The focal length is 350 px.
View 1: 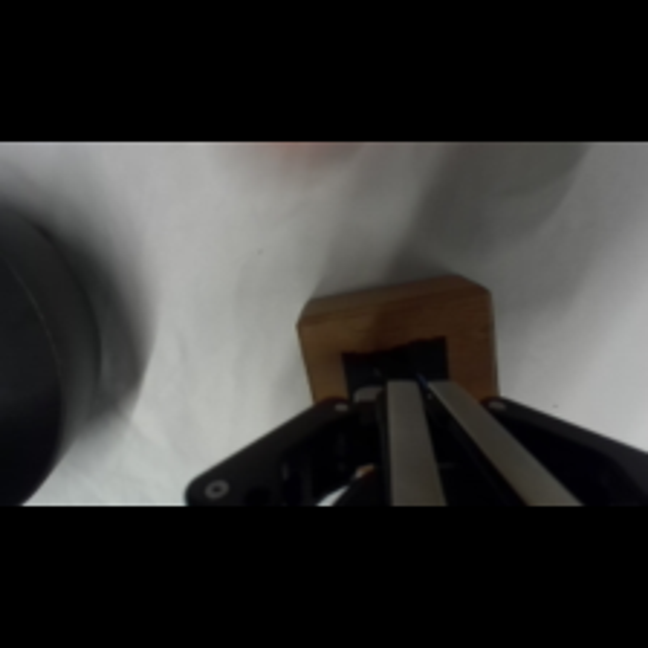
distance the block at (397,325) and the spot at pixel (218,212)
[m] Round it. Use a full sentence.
The distance from the block at (397,325) to the spot at pixel (218,212) is 0.11 m.

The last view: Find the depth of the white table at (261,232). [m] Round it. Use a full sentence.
The camera depth at the white table at (261,232) is 0.18 m.

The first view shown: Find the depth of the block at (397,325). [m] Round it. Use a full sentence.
The estimated depth of the block at (397,325) from the camera is 0.14 m.

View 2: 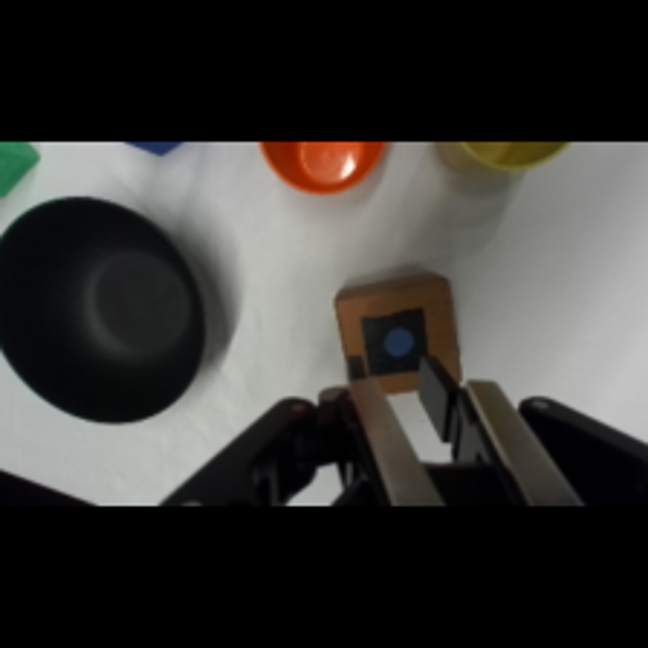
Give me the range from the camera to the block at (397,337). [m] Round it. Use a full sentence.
The camera is separated from the block at (397,337) by 0.26 m.

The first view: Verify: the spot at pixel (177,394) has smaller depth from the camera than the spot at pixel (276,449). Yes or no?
no

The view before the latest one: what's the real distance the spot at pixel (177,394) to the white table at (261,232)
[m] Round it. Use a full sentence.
Taking depth into account, the spot at pixel (177,394) and the white table at (261,232) are 0.11 m apart.

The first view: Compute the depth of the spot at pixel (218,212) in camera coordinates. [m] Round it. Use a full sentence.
The distance between the lens and the spot at pixel (218,212) is 0.18 m.

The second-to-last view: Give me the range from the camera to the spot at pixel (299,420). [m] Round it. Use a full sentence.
The camera depth at the spot at pixel (299,420) is 0.10 m.

